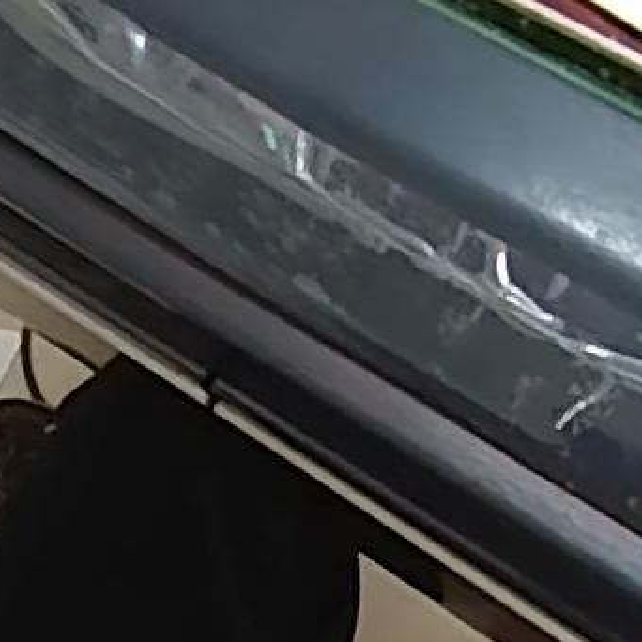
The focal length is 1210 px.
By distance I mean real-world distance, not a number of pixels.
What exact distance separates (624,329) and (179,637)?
0.341m

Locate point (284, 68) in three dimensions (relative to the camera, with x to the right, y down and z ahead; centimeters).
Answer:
(-0.7, -5.0, 23.7)

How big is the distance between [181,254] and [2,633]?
326 mm

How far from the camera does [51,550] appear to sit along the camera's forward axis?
1.747 ft

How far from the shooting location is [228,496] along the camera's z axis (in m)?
0.534

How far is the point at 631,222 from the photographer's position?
0.221 meters

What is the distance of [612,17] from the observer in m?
0.236

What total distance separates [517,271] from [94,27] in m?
0.100

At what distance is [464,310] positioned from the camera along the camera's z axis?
21.9 centimetres

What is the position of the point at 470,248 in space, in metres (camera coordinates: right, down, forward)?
(0.027, -0.013, 0.221)

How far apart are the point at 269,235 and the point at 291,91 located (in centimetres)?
2.9

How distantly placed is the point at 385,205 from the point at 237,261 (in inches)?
1.20

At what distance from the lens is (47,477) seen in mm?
551

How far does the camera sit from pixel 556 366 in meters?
0.214

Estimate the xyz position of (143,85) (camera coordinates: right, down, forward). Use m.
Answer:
(-0.035, -0.047, 0.239)

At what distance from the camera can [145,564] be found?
529mm

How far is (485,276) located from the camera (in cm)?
21.9

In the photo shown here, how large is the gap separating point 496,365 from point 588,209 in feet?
0.113
